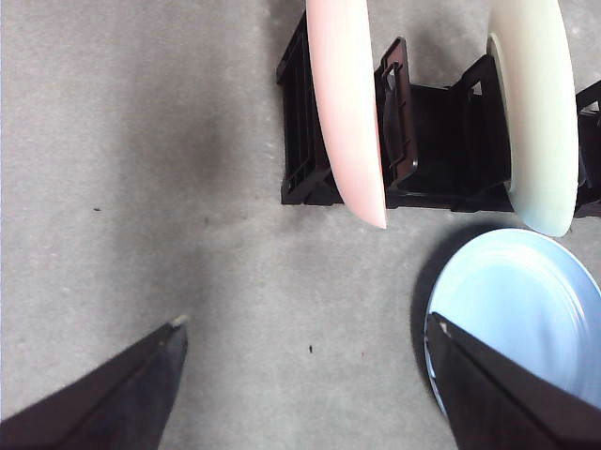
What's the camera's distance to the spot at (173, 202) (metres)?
0.312 m.
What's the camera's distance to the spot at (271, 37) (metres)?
0.375 m.
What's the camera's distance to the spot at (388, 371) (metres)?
0.333 m.
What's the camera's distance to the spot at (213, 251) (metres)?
0.312 m.
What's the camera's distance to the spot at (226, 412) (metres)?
0.288 m.
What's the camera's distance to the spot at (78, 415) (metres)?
0.076 m.
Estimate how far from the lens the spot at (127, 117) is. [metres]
0.316 m.
